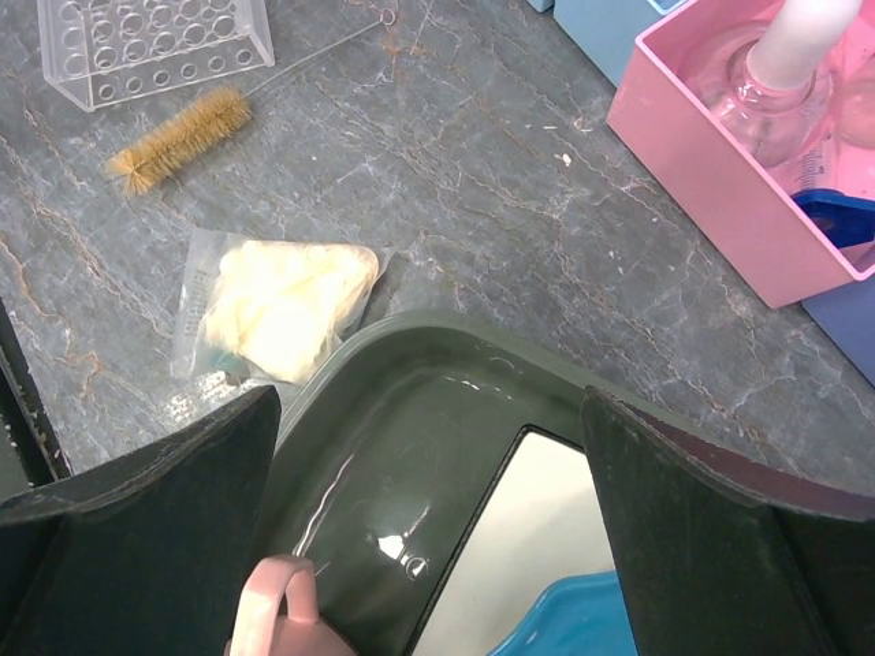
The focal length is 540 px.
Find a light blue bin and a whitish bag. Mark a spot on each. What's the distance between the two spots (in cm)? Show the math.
Light blue bin: at (603, 26), depth ≈ 29.6 cm
Whitish bag: at (268, 308), depth ≈ 29.7 cm
Gap in the image plane ≈ 24.4 cm
Depth gap = 29.7 − 29.6 = 0.1 cm
Distance = √(gap in the image plane² + depth gap²) = √(24.4² + 0.1²) = 24.4 cm
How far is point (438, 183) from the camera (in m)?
0.326
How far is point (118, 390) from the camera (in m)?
0.321
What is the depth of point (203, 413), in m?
0.313
